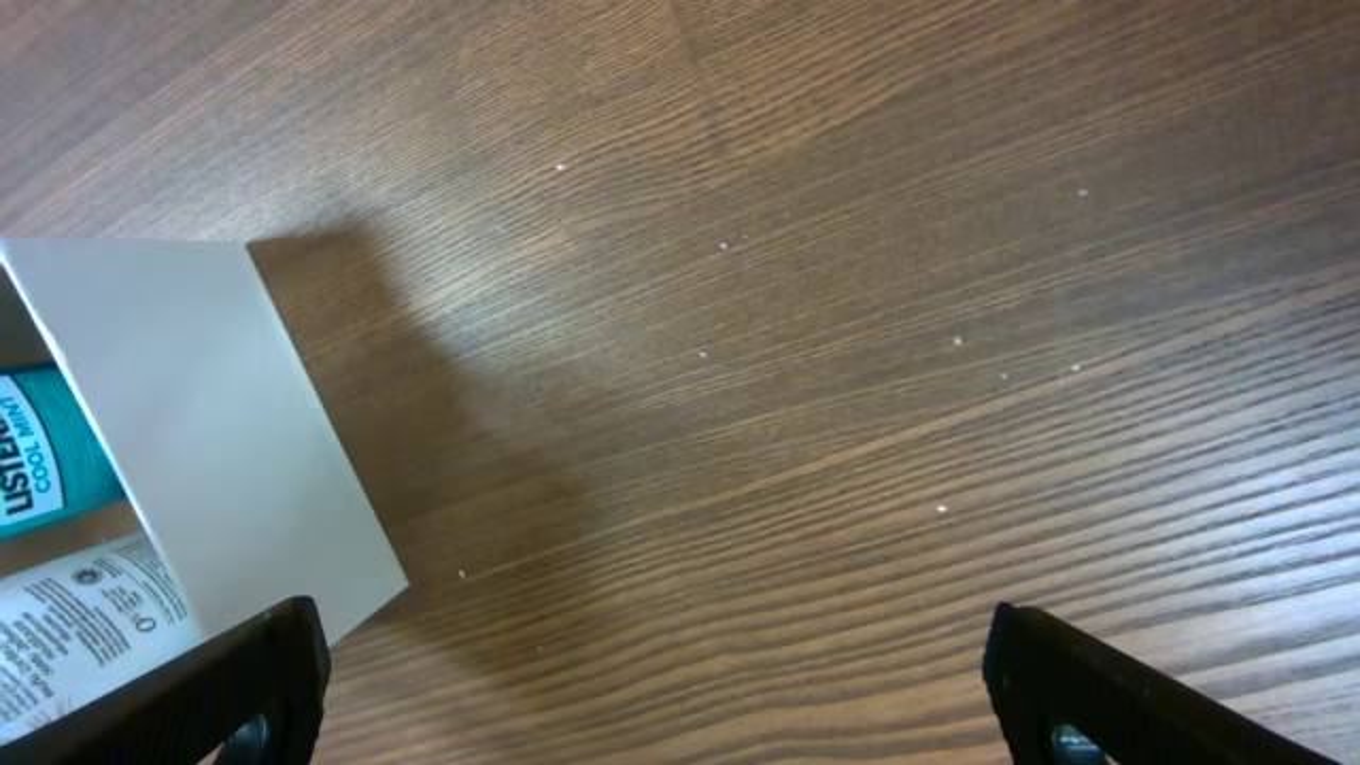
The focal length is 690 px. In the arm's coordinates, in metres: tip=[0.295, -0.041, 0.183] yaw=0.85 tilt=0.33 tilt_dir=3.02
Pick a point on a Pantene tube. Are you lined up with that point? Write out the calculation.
Pantene tube: pixel (96, 623)
Going straight down, the gripper lands at: (765, 391)
Error right in the picture ≈ -0.210 m
Error up in the picture ≈ -0.066 m
Picture right, in the arm's axes = (cos(yaw), sin(yaw)) = (cos(0.85), sin(0.85)) = (0.660, 0.751)
Picture up, in the arm's axes = (-sin(yaw), cos(yaw)) = (-0.751, 0.660)
Move = error right × picture right + error up × picture up = -0.210 × (0.660, 0.751) + (-0.066) × (-0.751, 0.660) = (-0.089, -0.201) m
New position = tip + move = (0.295, -0.041) + (-0.089, -0.201) = (0.206, -0.242) m
Length of the move = √((-0.089)² + (-0.201)²) = 0.220 m
Lined up (within 0.02 m)? 0.220 ≥ 0.02, so no
